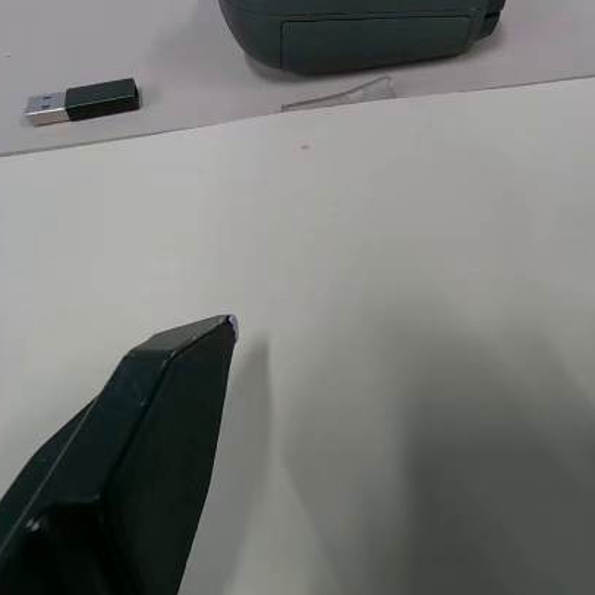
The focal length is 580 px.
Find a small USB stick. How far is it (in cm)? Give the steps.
Position in the image: (84, 103)
Edge pixels: (23, 114), (140, 93)
Size in the image = sqrt((140 - 23)^2 + (114 - 93)^2) = 119 px
Physical size ≈ 3.3 cm
Distance = focal length * physical size / size in the image = 580 * 3.3 / 119 = 16.1 cm
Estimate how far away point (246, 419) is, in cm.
10.6
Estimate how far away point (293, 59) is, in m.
0.17
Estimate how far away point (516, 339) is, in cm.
11.5
